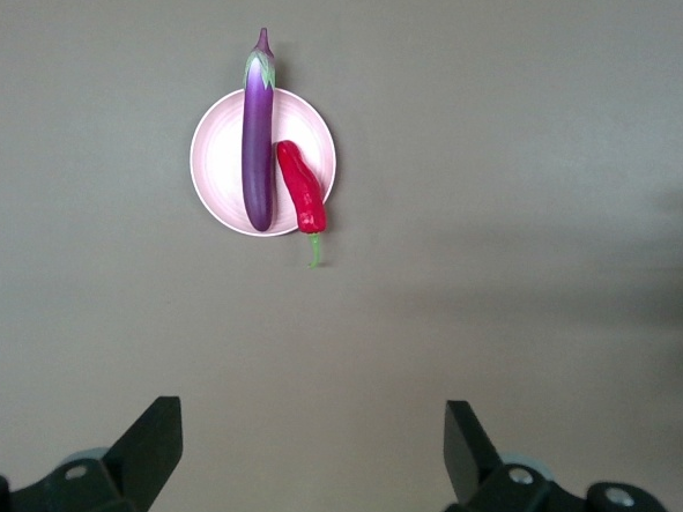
Operator: Tell me how far into the scene the pale pink plate at (217, 165) sits, measured from the camera.
Robot: 24.8 inches
Operator: distance camera the red chilli at (302, 187)
Robot: 23.0 inches
Operator: What's the depth of the purple eggplant at (255, 148) in this frame?
Robot: 22.6 inches
Operator: Tell me the distance between the camera and pixel (475, 258).
Robot: 25.0 inches
Operator: How far is pixel (177, 256) from where the picture was taken?
Robot: 26.0 inches
Operator: Find the depth of pixel (534, 123).
Robot: 23.7 inches
Operator: Given pixel (468, 440) and pixel (94, 167), return the one closer to the camera.
Robot: pixel (468, 440)
Operator: What distance is pixel (292, 403) from the camera at?
Robot: 26.8 inches
